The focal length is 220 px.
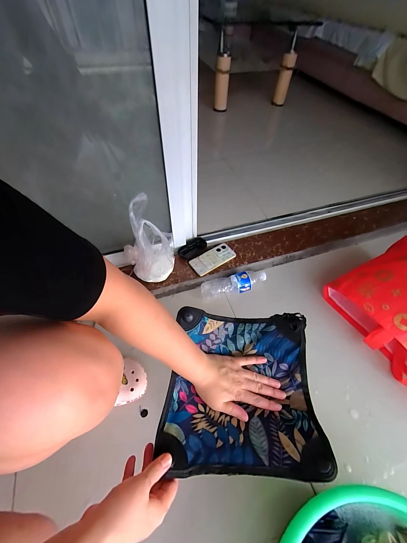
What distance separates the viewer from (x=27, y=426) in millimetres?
177

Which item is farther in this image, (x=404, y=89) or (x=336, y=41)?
(x=336, y=41)

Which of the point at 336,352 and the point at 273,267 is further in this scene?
the point at 273,267

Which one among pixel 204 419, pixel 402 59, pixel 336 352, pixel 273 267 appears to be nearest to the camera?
pixel 204 419

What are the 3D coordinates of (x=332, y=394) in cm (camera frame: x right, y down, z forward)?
(34.1, 32.4, 58.8)

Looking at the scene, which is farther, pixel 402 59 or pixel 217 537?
pixel 402 59

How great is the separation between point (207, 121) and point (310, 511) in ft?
5.669

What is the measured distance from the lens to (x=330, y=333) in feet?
2.273

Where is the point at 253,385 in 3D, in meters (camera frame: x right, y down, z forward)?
(0.097, 0.221, 0.433)

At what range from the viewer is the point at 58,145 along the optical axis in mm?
442

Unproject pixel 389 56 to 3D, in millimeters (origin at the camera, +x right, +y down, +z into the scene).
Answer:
(1038, -1200, 1243)

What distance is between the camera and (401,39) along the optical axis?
1.182 m

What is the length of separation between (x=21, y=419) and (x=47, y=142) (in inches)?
19.10

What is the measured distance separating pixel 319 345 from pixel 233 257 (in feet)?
1.268

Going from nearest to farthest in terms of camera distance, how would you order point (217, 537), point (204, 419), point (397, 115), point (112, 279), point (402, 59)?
point (112, 279) < point (204, 419) < point (217, 537) < point (402, 59) < point (397, 115)

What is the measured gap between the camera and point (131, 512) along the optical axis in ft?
0.830

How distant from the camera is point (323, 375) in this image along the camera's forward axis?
62.2 cm

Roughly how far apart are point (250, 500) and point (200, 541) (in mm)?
123

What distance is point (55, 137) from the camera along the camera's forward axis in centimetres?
43.0

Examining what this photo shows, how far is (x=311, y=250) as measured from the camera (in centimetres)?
84.7

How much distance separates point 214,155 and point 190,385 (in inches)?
55.12

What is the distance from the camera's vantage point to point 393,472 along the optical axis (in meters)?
0.501

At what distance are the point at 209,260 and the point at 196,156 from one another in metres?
0.335
